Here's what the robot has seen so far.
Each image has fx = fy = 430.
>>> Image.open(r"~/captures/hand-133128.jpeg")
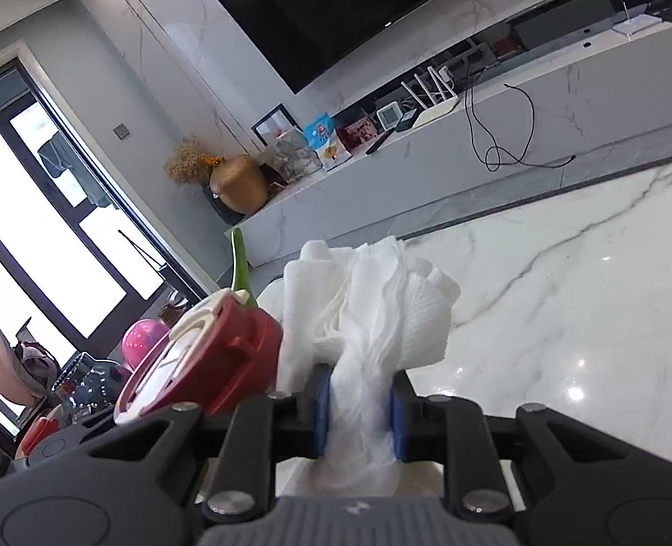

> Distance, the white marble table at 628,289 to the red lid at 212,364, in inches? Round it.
11 inches
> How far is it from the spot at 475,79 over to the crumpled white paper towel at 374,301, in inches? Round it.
61 inches
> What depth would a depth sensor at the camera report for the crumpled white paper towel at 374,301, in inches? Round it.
5 inches
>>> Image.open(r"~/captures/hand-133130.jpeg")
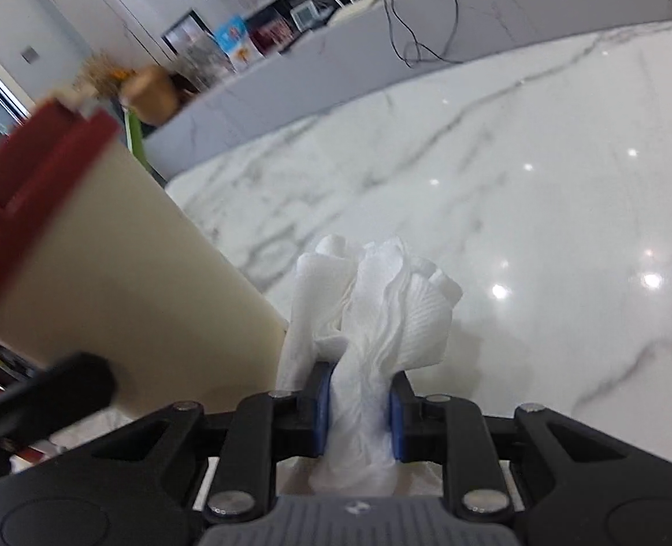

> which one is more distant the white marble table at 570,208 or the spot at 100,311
The white marble table at 570,208
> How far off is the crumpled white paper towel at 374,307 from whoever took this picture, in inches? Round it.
5 inches
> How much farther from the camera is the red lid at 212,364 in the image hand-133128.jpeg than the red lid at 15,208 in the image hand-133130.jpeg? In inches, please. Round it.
2 inches
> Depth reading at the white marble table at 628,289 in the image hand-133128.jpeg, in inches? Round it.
10 inches
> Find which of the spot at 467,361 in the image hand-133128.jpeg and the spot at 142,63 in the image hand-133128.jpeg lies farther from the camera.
The spot at 142,63 in the image hand-133128.jpeg
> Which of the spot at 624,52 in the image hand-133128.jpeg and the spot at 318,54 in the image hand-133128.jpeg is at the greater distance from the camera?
The spot at 318,54 in the image hand-133128.jpeg
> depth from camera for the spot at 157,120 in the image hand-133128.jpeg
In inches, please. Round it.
100 inches
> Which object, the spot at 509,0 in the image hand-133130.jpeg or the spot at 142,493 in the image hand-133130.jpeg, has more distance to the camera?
The spot at 509,0 in the image hand-133130.jpeg
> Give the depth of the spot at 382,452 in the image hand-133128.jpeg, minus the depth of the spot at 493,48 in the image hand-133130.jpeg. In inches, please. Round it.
-42 inches
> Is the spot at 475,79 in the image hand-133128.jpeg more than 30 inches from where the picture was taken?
Yes
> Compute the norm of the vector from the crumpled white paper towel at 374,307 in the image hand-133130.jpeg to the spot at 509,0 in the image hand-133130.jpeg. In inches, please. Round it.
51 inches
